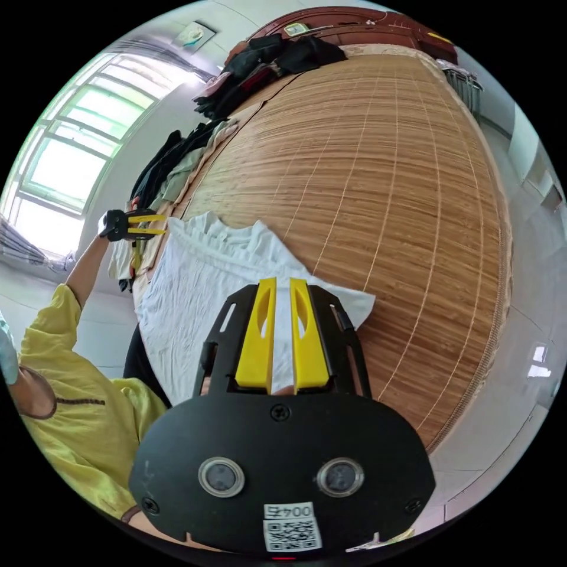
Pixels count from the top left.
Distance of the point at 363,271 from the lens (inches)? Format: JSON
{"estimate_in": 7.1}
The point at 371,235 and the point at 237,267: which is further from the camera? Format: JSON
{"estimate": "point at 237,267"}
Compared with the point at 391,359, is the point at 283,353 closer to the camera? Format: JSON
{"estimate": false}
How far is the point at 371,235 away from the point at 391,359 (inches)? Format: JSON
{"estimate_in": 5.8}
